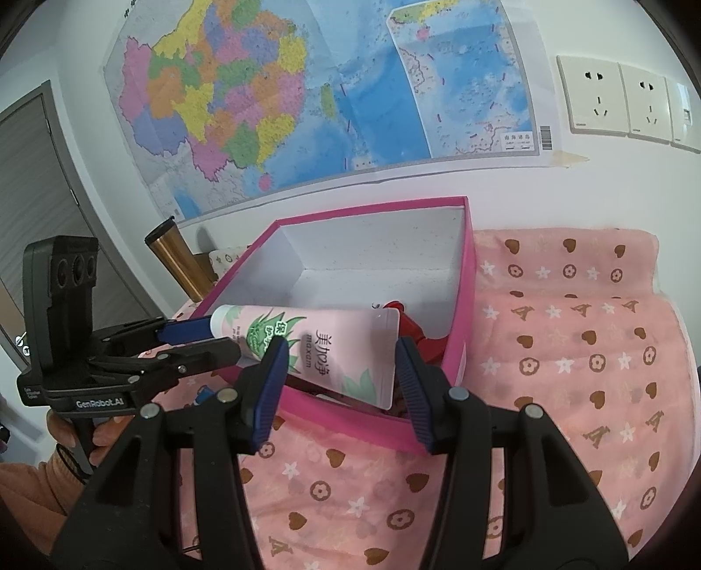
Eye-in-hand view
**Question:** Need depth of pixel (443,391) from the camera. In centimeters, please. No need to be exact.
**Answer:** 8 centimeters

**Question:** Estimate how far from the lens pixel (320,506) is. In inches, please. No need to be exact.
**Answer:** 7 inches

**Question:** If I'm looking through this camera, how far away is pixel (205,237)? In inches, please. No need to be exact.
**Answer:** 25 inches

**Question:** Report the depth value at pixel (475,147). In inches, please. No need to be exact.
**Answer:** 10 inches

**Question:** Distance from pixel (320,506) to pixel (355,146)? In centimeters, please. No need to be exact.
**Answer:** 40 centimeters

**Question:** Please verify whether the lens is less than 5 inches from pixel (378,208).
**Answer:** No

